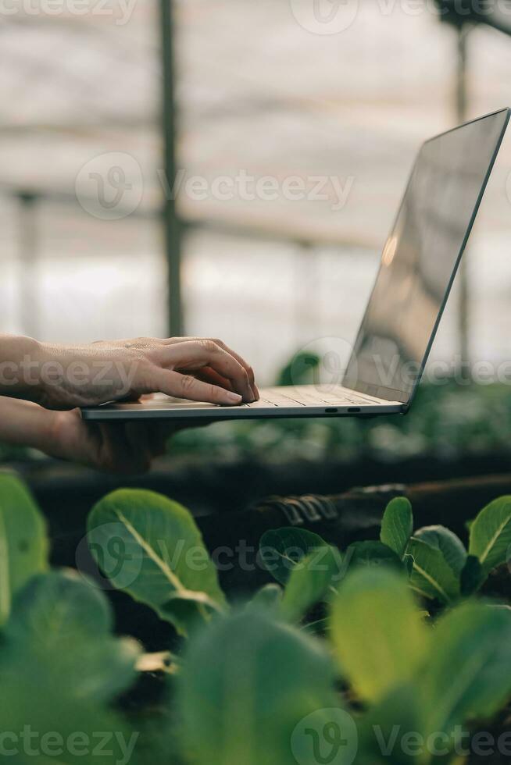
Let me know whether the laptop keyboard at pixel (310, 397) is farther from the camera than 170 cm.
Nope

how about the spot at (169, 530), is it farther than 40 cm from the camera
Yep

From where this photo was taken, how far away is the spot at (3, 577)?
About 57.6 cm

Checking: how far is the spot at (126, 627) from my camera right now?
About 63.3 cm

